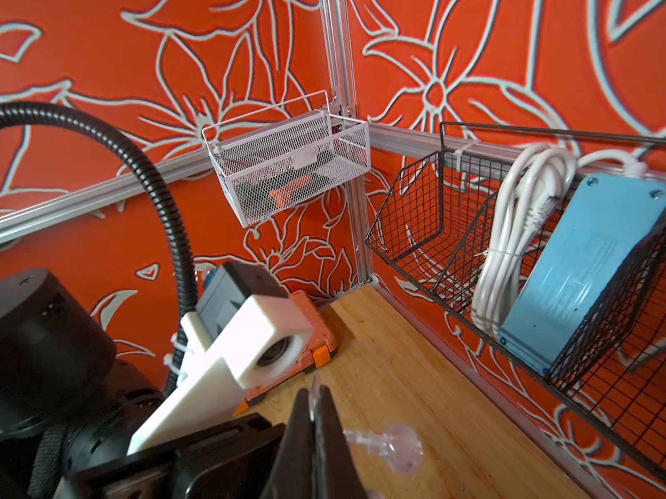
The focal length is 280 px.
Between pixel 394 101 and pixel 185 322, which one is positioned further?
pixel 394 101

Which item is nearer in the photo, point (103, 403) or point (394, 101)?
point (103, 403)

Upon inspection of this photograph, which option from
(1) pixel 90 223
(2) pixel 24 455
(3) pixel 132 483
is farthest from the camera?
(1) pixel 90 223

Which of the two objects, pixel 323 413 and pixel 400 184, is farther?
pixel 400 184

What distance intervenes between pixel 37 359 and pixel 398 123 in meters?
0.515

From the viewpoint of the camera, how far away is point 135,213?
485mm

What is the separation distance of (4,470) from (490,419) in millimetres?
581

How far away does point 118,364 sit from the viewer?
188 millimetres

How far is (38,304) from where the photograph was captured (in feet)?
0.420

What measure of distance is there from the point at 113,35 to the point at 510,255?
22.67 inches

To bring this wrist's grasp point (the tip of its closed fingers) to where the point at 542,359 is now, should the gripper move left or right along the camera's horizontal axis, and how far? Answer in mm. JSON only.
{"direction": "right", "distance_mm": 179}

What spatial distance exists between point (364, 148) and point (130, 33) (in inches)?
15.29

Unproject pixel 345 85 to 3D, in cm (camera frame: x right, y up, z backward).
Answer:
(2.3, 30.5, -55.3)

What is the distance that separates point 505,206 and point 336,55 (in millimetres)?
432

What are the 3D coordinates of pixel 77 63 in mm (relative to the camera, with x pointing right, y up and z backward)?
(-367, 249, -369)

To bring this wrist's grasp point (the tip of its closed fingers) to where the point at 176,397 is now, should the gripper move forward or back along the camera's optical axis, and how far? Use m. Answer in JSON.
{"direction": "forward", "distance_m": 0.022}

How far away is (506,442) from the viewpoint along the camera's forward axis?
0.463 metres

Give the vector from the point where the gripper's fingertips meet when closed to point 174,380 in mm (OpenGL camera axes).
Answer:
(-82, -18, -53)

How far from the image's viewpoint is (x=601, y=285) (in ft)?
0.738

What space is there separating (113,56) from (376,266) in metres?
0.671

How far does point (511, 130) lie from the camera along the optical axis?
33.9 cm

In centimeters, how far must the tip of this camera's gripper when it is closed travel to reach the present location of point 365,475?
45.8

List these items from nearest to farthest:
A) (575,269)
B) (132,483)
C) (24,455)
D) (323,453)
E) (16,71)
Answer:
(323,453) → (132,483) → (24,455) → (575,269) → (16,71)

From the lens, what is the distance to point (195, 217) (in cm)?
54.1

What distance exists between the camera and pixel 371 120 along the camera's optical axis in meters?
0.553

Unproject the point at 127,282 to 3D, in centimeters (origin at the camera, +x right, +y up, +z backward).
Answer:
(-40.6, -6.0, -52.6)

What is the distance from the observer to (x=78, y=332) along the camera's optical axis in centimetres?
14.2
